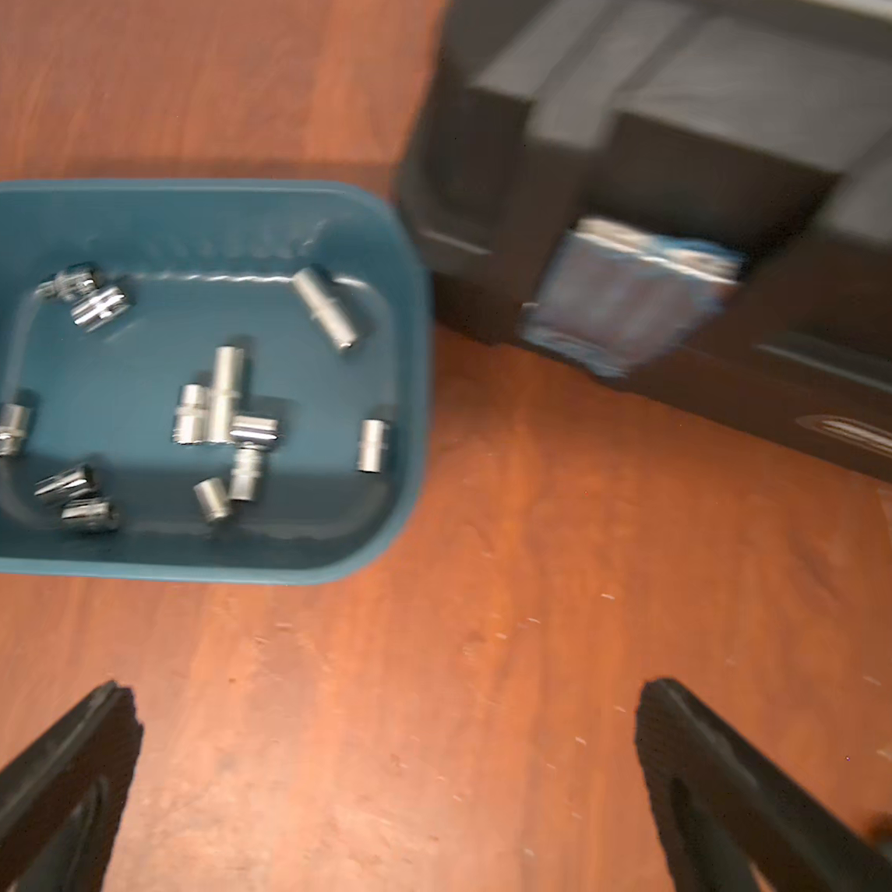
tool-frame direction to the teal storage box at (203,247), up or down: up
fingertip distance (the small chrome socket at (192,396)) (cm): 21.8
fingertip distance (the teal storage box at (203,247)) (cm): 25.6
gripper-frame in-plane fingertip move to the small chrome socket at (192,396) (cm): left 10.8 / down 2.5
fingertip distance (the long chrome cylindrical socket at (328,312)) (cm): 21.8
